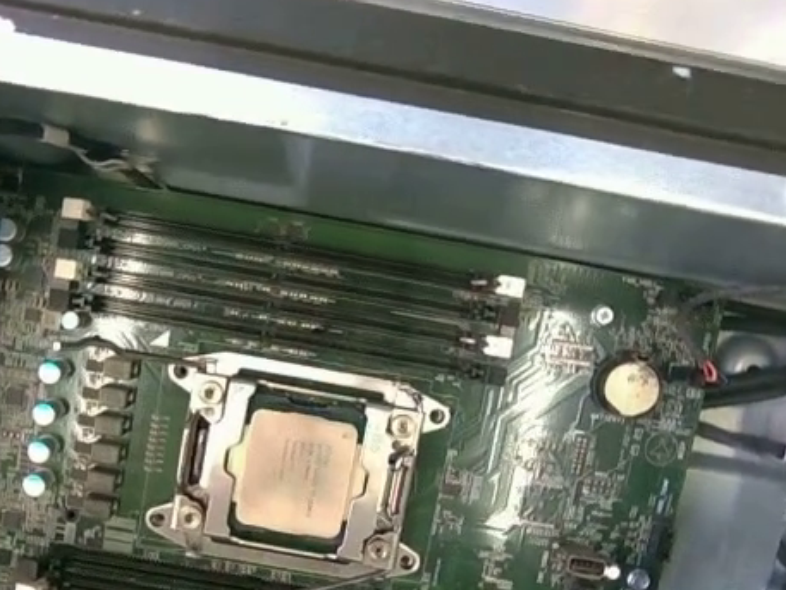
**What's the camera's distance to the coin battery in inches? Format: JSON**
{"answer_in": 9.5}

**Would a 2.1 inches slot accommodate the coin battery widthwise? Format: JSON**
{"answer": true}

**How far away from the viewer does the cpu cover sit in inches? Format: JSON**
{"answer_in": 9.7}

